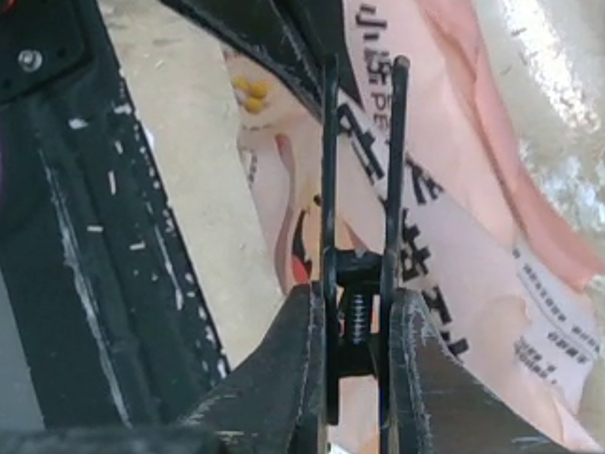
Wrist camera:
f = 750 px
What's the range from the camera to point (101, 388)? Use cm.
42.0 cm

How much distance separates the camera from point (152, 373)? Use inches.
16.3 in

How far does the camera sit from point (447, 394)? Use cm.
9.0 cm

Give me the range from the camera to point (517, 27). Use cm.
37.8 cm

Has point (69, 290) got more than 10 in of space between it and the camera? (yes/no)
Yes

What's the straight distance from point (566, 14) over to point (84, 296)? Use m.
0.304 m

